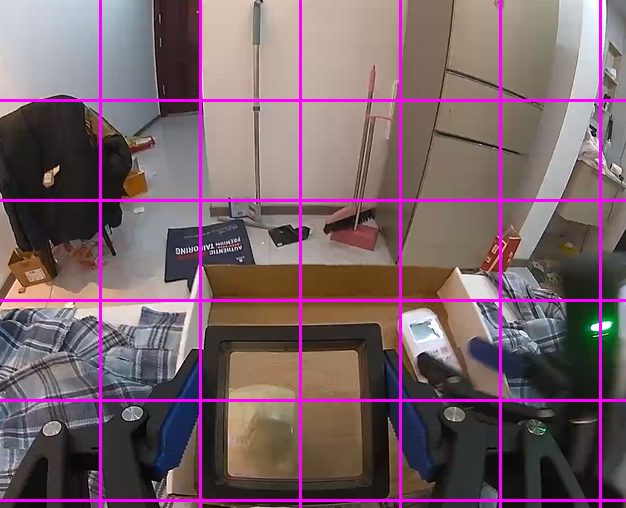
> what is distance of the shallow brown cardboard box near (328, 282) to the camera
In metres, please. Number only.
0.27
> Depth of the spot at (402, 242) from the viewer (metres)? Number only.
1.36
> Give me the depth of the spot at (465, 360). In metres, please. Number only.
0.24
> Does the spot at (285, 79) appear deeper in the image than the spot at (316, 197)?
no
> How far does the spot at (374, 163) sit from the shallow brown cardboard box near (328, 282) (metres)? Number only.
1.41
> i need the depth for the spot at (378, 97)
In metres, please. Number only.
1.32
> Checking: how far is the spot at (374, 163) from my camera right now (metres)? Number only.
1.54
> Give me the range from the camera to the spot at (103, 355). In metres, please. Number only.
0.19
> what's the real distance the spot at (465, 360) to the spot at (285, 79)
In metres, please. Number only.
1.38
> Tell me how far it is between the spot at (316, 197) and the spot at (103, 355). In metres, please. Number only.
1.54
